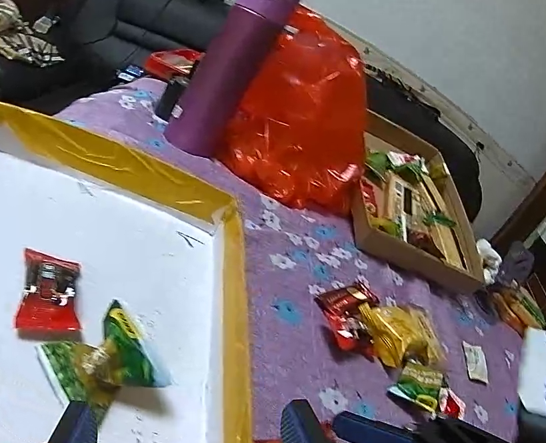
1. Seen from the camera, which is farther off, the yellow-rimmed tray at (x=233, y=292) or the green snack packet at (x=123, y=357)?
The yellow-rimmed tray
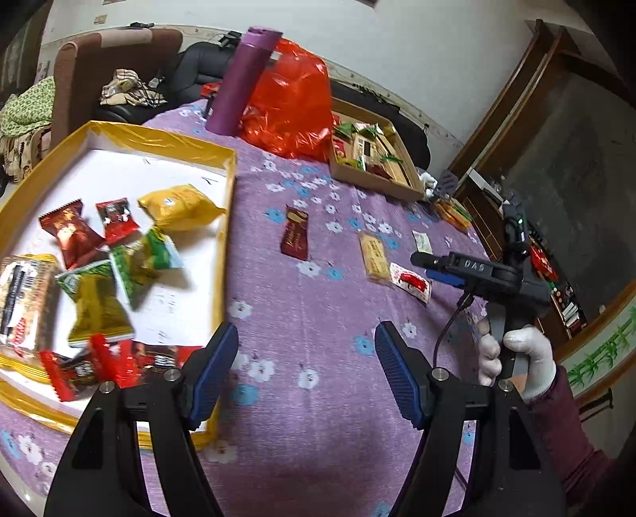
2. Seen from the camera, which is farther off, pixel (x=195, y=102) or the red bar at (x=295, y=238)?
Pixel (x=195, y=102)
